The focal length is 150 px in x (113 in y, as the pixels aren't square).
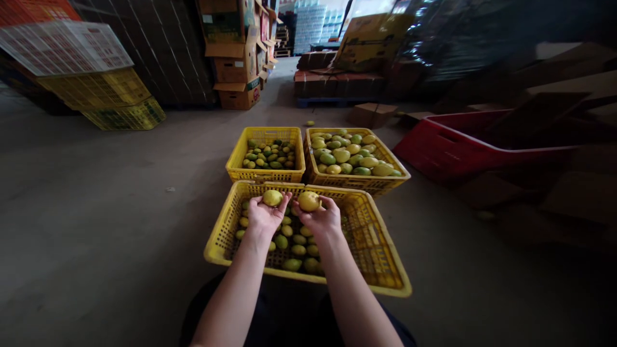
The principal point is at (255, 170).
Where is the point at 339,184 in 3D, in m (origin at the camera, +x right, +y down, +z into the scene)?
(0.369, 0.084, 0.674)

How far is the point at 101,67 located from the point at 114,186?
44.23 inches

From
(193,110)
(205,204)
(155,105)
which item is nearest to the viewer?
(205,204)

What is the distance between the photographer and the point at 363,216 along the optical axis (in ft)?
1.79

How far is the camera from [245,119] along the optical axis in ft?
5.42

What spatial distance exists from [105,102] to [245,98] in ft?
4.09

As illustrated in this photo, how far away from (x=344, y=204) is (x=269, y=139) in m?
0.68

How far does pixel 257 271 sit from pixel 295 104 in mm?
1910

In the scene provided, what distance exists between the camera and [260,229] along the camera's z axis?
0.943 ft

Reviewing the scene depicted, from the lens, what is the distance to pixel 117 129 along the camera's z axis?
163.7cm

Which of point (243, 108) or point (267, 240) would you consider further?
point (243, 108)

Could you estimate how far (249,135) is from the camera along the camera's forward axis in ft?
3.33

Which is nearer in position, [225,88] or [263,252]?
[263,252]

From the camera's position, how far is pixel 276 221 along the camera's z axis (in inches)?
12.37

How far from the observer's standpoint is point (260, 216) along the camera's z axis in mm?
304

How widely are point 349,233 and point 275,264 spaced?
13.06 inches

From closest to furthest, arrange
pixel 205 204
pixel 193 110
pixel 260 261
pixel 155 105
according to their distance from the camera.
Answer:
pixel 260 261 < pixel 205 204 < pixel 155 105 < pixel 193 110

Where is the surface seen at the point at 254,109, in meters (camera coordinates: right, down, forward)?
(-0.015, -0.950, 1.794)

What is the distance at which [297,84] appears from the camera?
1.57 meters

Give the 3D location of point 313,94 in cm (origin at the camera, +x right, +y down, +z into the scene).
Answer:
(59.6, -103.1, 157.6)

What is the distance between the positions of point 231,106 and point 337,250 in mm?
1949

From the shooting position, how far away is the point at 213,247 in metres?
0.45

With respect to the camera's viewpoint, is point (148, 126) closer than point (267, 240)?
No
